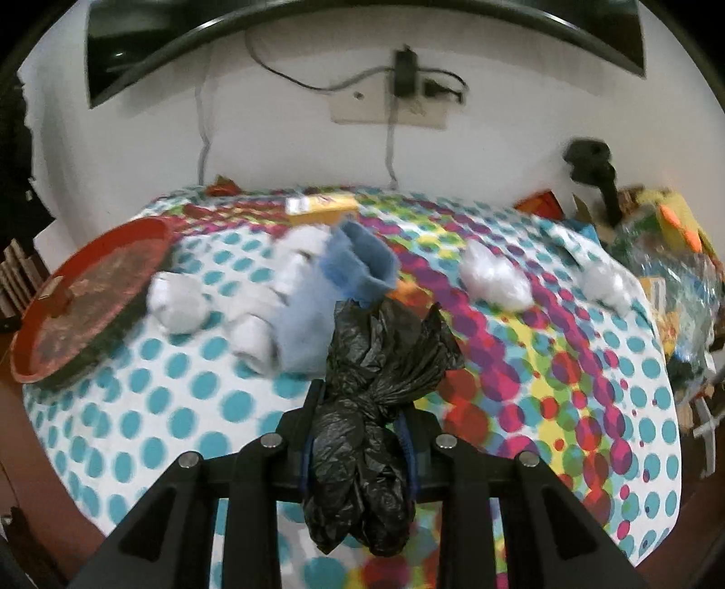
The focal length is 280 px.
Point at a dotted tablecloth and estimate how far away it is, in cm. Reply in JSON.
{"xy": [158, 407], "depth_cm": 16.3}
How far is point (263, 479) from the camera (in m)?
0.059
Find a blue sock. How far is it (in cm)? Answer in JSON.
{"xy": [362, 267], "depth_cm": 12.7}
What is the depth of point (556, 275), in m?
0.264
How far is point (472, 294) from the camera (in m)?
0.230
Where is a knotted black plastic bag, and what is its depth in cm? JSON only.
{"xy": [375, 384], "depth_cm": 9.7}
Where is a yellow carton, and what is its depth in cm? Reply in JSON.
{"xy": [321, 209], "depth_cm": 30.7}
